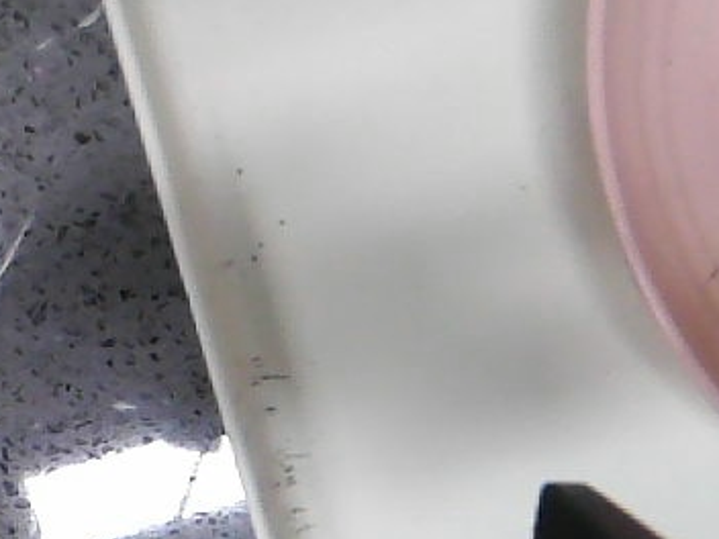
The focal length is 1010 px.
How far away does the surface at <489, 433> sit from the point where this was shot? I need it in cm. A rough figure will do. Number only.

22

What is the distance between the camera and the surface at <11, 246>? I need it in cm. A rough figure will do. Number only.

21

Tell me how far into the scene the surface at <237, 517> sits, measured from the camera. I need it in cm. A rough figure will do. Number only.

22

